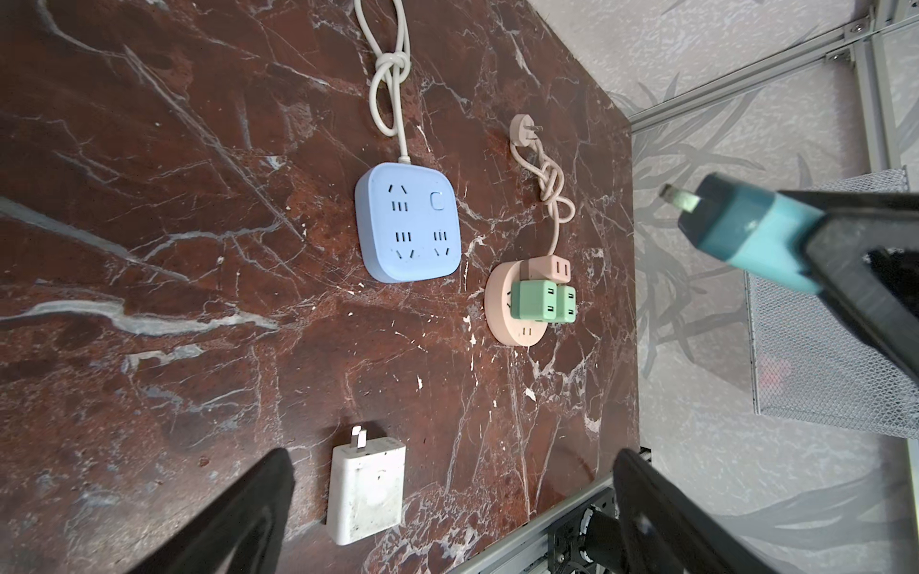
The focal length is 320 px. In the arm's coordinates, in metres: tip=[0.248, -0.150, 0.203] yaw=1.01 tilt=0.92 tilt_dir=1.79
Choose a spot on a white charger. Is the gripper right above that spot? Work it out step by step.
White charger: at (368, 463)
Going straight down, the gripper lands at: (272, 389)
Gap right in the picture ≈ 0.062 m
Gap up in the picture ≈ -0.056 m
Picture right, in the arm's axes = (cos(yaw), sin(yaw)) = (cos(1.01), sin(1.01)) = (0.532, 0.847)
Picture up, in the arm's axes = (-sin(yaw), cos(yaw)) = (-0.847, 0.532)
Move = gap right · picture right + gap up · picture up = 0.062 · (0.532, 0.847) + (-0.056) · (-0.847, 0.532) = (0.080, 0.023) m
Target = tip + move = (0.248, -0.150) + (0.080, 0.023) = (0.328, -0.127) m
Distance to move = √(0.080² + 0.023²) = 0.083 m
Lined up (within 0.02 m)? 0.083 ≥ 0.02, so no
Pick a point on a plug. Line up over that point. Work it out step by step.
Plug: at (550, 268)
Going straight down, the gripper lands at: (272, 389)
Gap right in the picture ≈ 0.254 m
Gap up in the picture ≈ 0.103 m
Picture right, in the arm's axes = (cos(yaw), sin(yaw)) = (cos(1.01), sin(1.01)) = (0.532, 0.847)
Picture up, in the arm's axes = (-sin(yaw), cos(yaw)) = (-0.847, 0.532)
Move = gap right · picture right + gap up · picture up = 0.254 · (0.532, 0.847) + 0.103 · (-0.847, 0.532) = (0.048, 0.270) m
Target = tip + move = (0.248, -0.150) + (0.048, 0.270) = (0.296, 0.120) m
Distance to move = √(0.048² + 0.270²) = 0.274 m
Lined up before moving (within 0.02 m)? 0.274 ≥ 0.02, so no
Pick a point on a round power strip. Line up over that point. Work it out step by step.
Round power strip: at (515, 331)
Going straight down, the gripper lands at: (272, 389)
Gap right in the picture ≈ 0.248 m
Gap up in the picture ≈ 0.038 m
Picture right, in the arm's axes = (cos(yaw), sin(yaw)) = (cos(1.01), sin(1.01)) = (0.532, 0.847)
Picture up, in the arm's axes = (-sin(yaw), cos(yaw)) = (-0.847, 0.532)
Move = gap right · picture right + gap up · picture up = 0.248 · (0.532, 0.847) + 0.038 · (-0.847, 0.532) = (0.100, 0.230) m
Target = tip + move = (0.248, -0.150) + (0.100, 0.230) = (0.348, 0.080) m
Distance to move = √(0.100² + 0.230²) = 0.251 m
Lined up before moving (within 0.02 m)? 0.251 ≥ 0.02, so no
